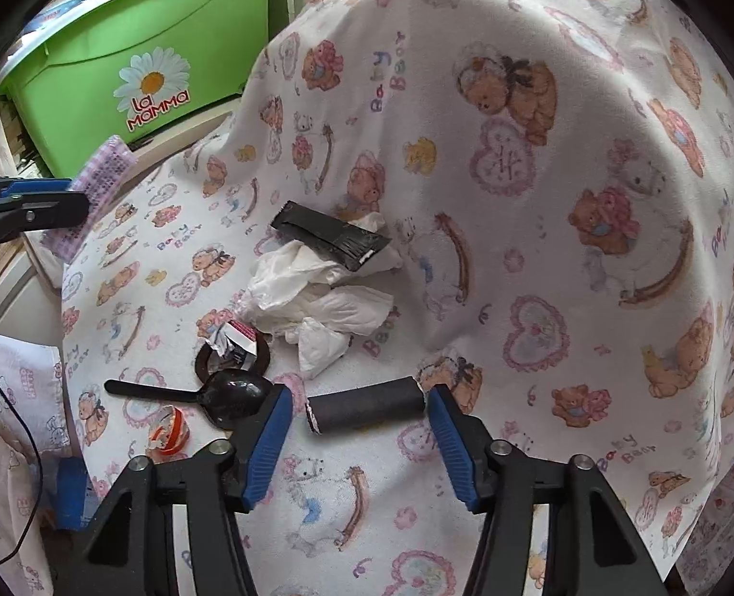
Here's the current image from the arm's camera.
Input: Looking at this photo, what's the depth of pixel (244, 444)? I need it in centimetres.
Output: 7.0 centimetres
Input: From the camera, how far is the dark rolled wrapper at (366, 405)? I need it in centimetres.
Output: 11.5 centimetres
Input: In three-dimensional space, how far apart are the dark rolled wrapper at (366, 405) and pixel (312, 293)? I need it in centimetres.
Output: 5.6 centimetres
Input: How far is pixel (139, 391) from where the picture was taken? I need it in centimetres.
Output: 11.9 centimetres
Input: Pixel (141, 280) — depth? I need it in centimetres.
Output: 16.8 centimetres
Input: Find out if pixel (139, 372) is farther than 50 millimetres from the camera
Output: Yep
